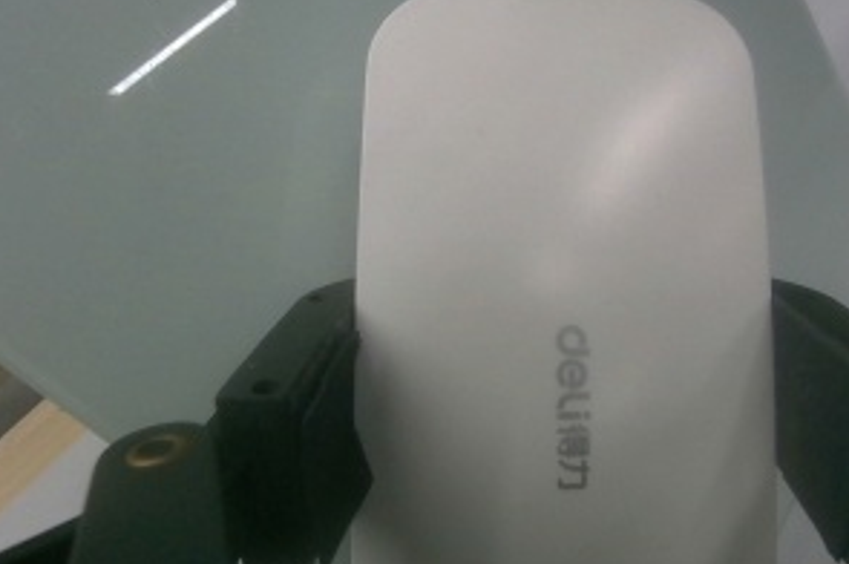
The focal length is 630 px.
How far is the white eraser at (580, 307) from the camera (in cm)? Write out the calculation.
Physical span ≈ 5.8 cm
Opposite edges: (358, 307), (769, 307)
Apparent span = 769 - 358 = 411 px
Distance from the camera = focal length · physical span / apparent span = 630 · 5.8 / 411 = 8.9 cm
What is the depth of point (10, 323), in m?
0.096
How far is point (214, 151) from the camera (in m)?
0.111
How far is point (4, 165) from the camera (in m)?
0.095
